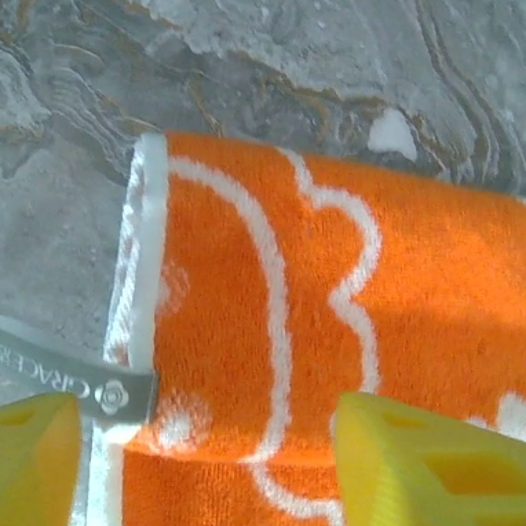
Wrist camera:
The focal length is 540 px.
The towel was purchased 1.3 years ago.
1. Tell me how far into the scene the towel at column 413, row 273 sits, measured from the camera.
About 0.172 meters.
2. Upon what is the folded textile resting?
The folded towel is resting on a grey, marble-patterned surface.
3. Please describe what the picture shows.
The picture shows a folded orange towel with white patterns and a grey label lying on a grey marbled surface, with two yellow gripper fingers at the lower edge.
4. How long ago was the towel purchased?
The towel was purchased 1.3 years ago.
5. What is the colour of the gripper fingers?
Bright yellow
